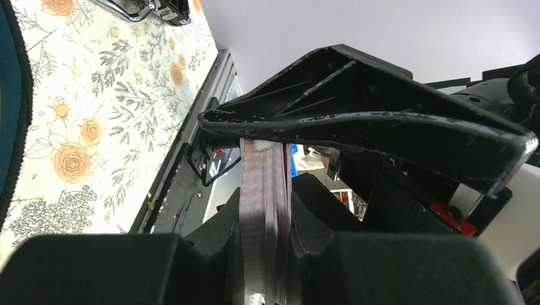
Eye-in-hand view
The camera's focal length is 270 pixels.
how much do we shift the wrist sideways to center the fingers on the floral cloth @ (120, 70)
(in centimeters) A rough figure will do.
19 centimeters left

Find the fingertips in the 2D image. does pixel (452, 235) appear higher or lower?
lower

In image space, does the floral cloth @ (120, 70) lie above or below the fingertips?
above

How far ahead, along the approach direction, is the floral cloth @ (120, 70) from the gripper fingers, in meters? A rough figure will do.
about 0.23 meters

